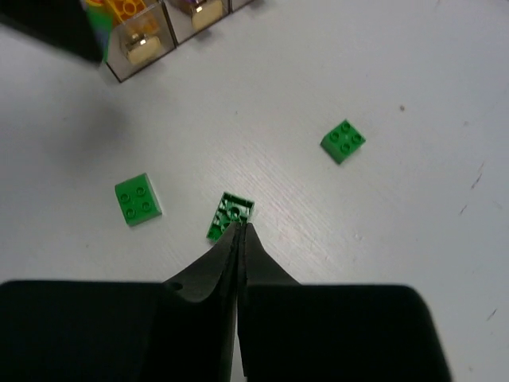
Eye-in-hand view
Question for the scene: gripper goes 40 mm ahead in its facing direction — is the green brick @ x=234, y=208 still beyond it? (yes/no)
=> Yes
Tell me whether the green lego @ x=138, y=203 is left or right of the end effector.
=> left
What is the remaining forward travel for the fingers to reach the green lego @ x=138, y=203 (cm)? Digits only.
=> 10.2
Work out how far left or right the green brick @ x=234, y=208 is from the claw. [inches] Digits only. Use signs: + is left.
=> 0.6
